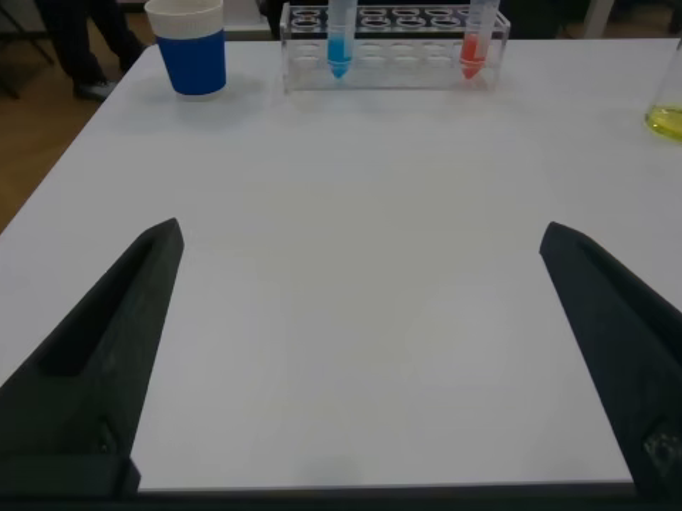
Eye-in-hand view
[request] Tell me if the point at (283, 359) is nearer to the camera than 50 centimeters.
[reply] yes
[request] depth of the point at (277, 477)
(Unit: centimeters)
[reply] ~21.5 centimeters
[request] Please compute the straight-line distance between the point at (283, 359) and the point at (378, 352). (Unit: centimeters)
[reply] ~5.5 centimeters
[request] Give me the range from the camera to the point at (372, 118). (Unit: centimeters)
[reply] ~47.1 centimeters
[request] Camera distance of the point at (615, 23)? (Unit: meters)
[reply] ~2.844 meters
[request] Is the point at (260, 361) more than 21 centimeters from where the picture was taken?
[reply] yes
